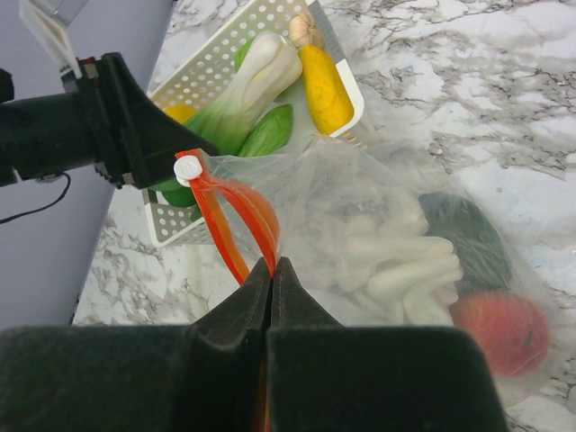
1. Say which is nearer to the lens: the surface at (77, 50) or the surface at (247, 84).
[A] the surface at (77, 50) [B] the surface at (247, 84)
[B] the surface at (247, 84)
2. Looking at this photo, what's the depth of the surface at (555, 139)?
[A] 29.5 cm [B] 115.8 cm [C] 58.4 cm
[A] 29.5 cm
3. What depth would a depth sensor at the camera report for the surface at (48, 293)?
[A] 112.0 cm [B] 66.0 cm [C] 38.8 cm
[B] 66.0 cm
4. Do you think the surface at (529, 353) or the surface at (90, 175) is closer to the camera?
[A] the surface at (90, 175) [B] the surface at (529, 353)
[B] the surface at (529, 353)
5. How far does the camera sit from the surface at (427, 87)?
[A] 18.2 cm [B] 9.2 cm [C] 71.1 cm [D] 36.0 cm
[D] 36.0 cm
